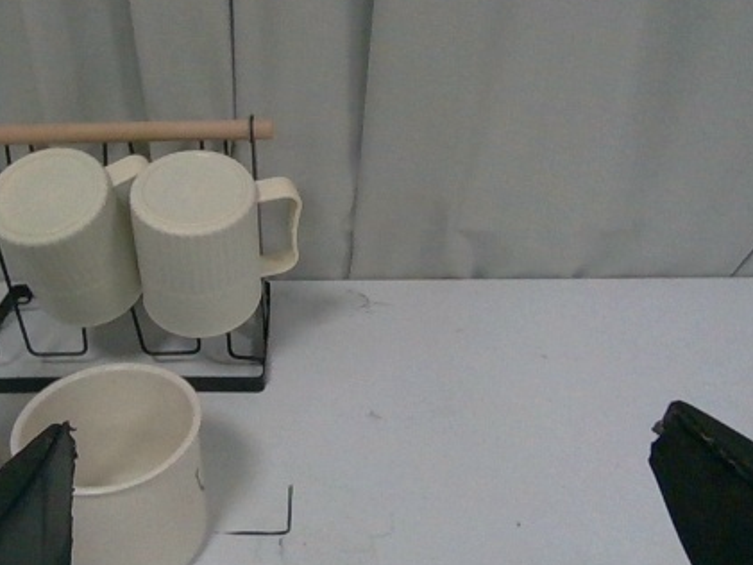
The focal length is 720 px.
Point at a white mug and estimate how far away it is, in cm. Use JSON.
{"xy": [195, 201], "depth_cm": 41.7}
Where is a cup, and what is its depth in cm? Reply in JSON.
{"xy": [140, 514], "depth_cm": 33.5}
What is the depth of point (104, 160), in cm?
49.5
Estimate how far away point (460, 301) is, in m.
0.601
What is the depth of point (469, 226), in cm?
58.8
